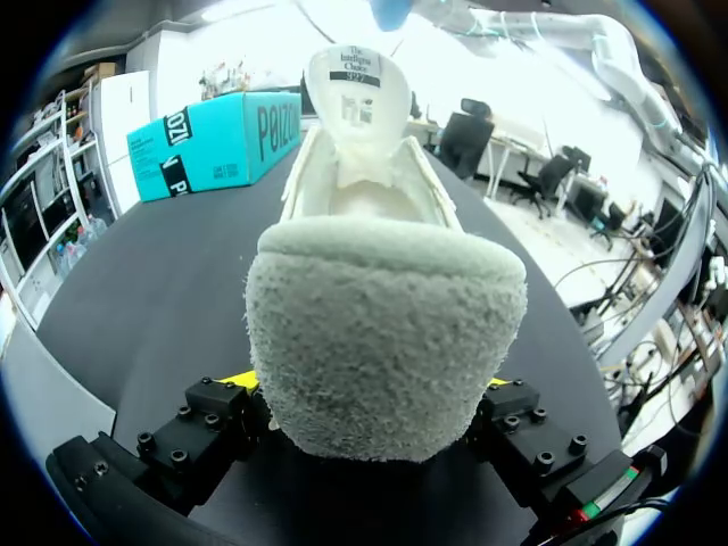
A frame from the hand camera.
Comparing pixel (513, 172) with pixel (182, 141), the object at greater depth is pixel (513, 172).
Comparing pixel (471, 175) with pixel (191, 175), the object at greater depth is pixel (471, 175).
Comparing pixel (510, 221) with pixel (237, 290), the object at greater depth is pixel (510, 221).
